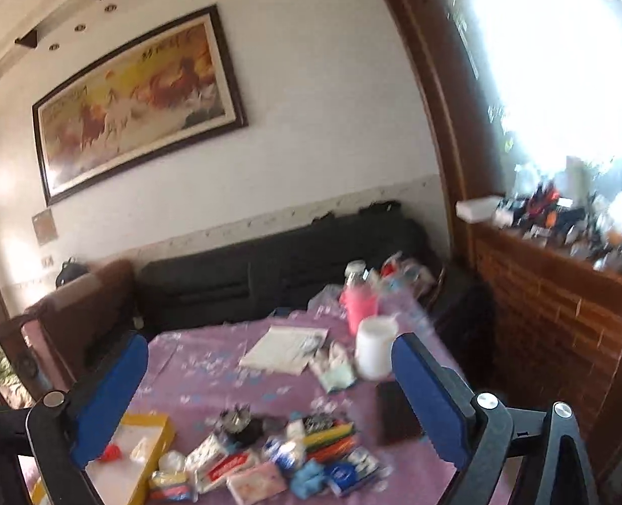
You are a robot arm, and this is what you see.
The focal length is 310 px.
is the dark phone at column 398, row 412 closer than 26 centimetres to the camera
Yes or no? no
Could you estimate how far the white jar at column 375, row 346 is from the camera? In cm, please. 58.9 centimetres
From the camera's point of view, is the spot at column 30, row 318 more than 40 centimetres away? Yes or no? yes
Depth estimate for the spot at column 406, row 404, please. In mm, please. 509 millimetres
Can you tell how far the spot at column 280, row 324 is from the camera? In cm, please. 93.5 centimetres
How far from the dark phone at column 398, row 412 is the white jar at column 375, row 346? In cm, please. 14.3 centimetres
